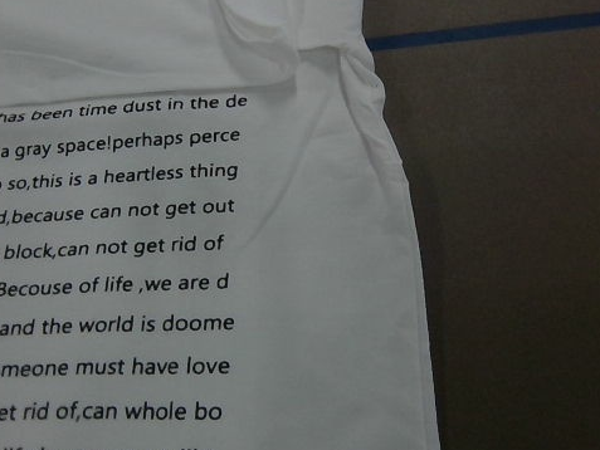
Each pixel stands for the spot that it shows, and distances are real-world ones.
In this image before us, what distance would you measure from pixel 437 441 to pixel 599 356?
88 millimetres

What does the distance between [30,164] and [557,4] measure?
0.341 metres

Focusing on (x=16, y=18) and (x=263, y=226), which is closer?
(x=263, y=226)

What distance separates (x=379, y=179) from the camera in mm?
324

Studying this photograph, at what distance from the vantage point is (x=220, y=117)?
1.166 ft

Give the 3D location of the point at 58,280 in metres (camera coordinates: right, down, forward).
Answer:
(-0.137, 0.032, 0.333)

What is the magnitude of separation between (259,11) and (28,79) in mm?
160

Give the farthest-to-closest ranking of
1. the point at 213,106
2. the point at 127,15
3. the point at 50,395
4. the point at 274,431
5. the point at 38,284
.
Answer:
the point at 127,15 → the point at 213,106 → the point at 38,284 → the point at 50,395 → the point at 274,431

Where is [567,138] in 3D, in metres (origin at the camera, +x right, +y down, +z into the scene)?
(0.149, -0.048, 0.319)

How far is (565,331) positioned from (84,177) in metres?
0.282

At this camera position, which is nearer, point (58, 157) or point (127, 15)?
point (58, 157)

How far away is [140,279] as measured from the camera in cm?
32.7

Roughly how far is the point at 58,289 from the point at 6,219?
0.060 m

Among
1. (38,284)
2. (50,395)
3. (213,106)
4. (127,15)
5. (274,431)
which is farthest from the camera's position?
(127,15)

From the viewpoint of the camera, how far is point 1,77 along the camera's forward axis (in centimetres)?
38.7

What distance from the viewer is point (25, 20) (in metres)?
0.401

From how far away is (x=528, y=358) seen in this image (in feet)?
0.931

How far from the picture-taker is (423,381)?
286 millimetres

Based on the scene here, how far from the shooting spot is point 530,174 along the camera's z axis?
0.315 metres

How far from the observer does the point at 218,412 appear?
29.7 centimetres

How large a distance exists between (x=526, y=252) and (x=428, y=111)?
99 millimetres

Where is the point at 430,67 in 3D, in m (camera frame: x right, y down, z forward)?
(0.079, -0.096, 0.348)
